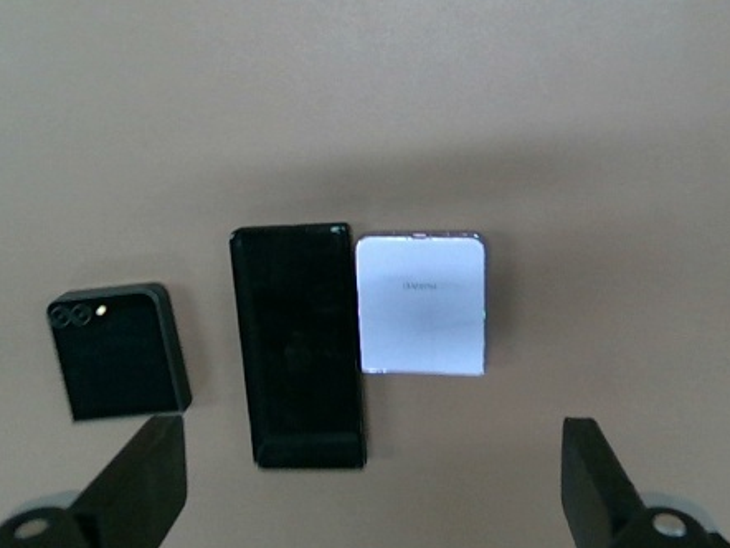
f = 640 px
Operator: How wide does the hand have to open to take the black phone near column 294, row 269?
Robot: About 7.2 cm.
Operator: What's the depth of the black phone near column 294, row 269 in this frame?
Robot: It's roughly 37.8 cm from the lens.
